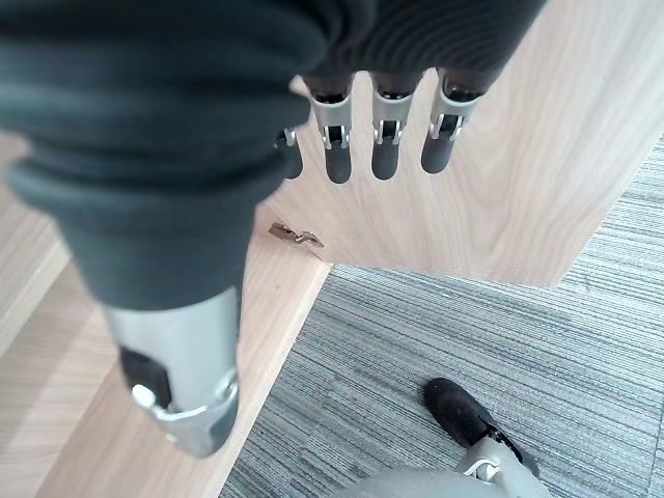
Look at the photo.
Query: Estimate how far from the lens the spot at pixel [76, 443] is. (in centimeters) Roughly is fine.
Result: It's about 55 cm away.
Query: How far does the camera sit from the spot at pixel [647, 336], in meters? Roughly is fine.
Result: Roughly 0.46 m from the viewpoint.
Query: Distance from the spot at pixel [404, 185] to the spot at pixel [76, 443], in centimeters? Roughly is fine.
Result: Close to 66 cm.
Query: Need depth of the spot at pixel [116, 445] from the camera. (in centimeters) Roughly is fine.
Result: I'd say 55 cm.
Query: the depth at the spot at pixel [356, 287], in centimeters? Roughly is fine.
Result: About 63 cm from the camera.
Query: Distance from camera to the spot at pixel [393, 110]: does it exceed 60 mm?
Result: Yes.
